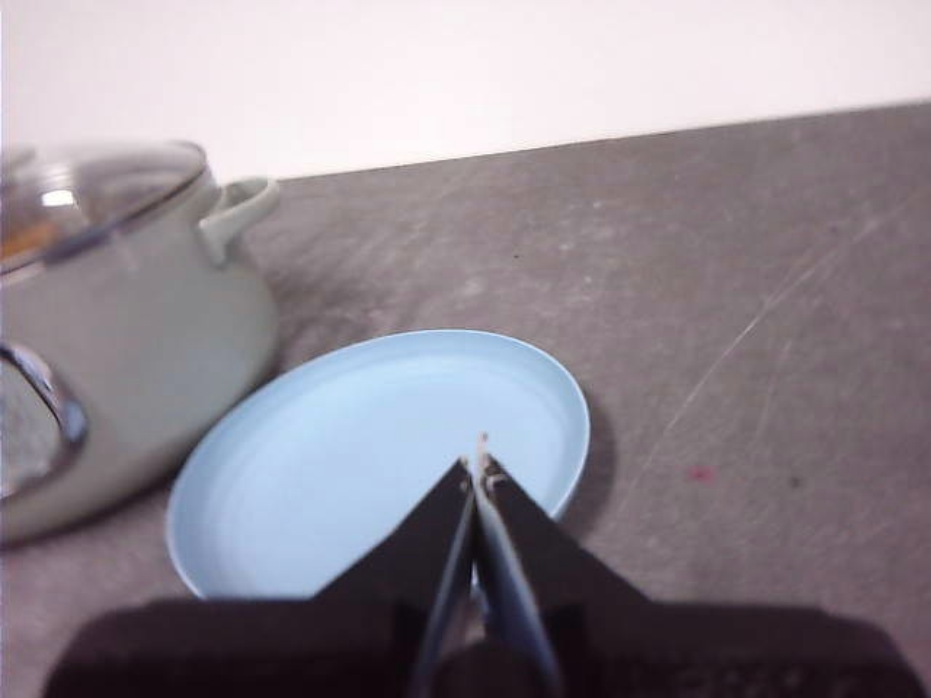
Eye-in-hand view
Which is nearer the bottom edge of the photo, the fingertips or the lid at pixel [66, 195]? The fingertips are closer to the bottom edge than the lid at pixel [66, 195].
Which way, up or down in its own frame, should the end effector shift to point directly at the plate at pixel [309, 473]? Shift down.
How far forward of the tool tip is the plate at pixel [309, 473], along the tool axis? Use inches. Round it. About 7 in.
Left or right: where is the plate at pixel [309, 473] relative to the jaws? My answer: left.
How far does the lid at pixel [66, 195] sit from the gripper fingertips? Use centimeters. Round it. I'd put it at 43 cm.
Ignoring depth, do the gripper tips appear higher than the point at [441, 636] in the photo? Yes.
